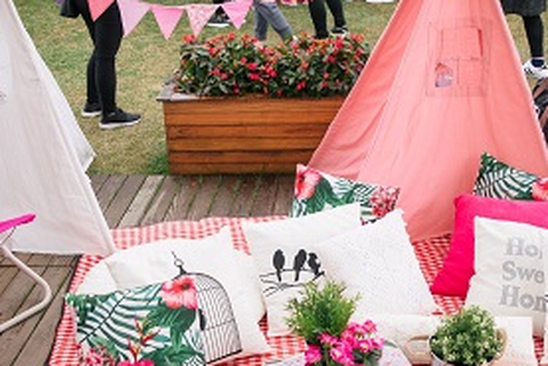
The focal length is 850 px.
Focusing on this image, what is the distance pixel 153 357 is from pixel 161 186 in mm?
2362

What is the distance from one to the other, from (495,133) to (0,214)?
2802mm

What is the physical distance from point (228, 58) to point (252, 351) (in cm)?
236

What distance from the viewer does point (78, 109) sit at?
7.00 m

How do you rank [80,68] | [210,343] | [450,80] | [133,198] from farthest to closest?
1. [80,68]
2. [133,198]
3. [450,80]
4. [210,343]

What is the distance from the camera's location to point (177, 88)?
18.6ft

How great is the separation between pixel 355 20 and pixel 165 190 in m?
4.09

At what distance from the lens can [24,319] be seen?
168 inches

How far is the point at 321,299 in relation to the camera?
3.27 metres

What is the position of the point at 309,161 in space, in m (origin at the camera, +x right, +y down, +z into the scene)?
(0.23, -0.14, 5.52)

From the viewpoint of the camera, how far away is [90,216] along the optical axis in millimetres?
4670

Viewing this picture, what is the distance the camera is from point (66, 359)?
391 centimetres

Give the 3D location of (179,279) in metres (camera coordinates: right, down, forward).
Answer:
(-0.40, 0.41, 3.53)

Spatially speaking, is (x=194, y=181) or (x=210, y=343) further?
(x=194, y=181)

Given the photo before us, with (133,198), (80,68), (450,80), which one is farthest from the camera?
(80,68)

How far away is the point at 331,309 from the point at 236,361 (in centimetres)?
73

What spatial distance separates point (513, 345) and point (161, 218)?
7.95 ft

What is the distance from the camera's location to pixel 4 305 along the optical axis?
14.5ft

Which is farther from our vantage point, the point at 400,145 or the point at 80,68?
the point at 80,68

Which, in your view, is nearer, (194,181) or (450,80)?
(450,80)

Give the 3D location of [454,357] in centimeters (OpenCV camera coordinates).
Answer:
(71, 68, 326)

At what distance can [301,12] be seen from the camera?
9.51 m

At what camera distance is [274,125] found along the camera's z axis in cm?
558
